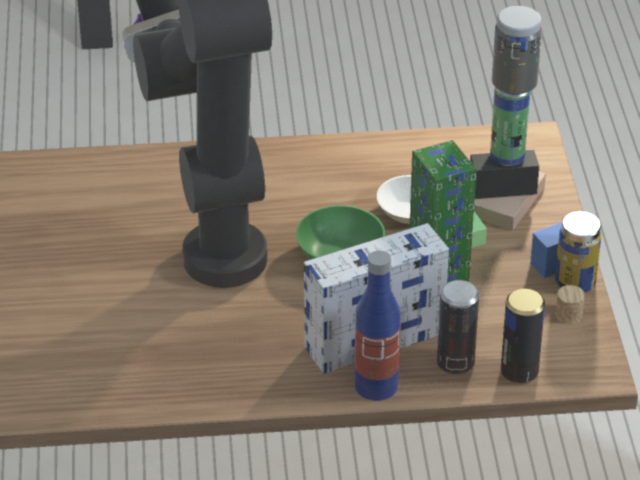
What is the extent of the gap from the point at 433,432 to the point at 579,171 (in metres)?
0.915

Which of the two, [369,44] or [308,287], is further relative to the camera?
[369,44]

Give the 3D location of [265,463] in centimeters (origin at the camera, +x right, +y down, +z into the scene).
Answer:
(-10.6, 43.4, 395.4)

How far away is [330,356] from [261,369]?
0.101 m

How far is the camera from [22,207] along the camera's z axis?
10.183 feet

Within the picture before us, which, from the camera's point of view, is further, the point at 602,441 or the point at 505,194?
the point at 602,441

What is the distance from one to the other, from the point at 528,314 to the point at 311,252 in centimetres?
41.7

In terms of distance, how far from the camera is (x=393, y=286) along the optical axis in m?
2.778

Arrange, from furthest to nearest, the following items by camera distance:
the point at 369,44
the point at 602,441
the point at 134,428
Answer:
the point at 369,44, the point at 602,441, the point at 134,428

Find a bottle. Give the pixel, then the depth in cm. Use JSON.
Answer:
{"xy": [377, 333], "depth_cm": 270.1}

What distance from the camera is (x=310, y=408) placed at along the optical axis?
2770mm

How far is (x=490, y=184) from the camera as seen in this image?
306.0cm

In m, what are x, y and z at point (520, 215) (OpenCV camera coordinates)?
(0.302, -0.037, 3.071)

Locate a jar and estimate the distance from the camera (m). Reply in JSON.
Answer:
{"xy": [516, 50], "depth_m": 2.901}

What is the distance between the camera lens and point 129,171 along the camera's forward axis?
3.172m

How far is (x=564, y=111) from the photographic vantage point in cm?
483.9

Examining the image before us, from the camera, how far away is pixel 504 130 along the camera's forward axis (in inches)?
118.18

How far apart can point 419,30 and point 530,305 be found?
245.1 centimetres

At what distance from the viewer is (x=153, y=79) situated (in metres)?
2.818
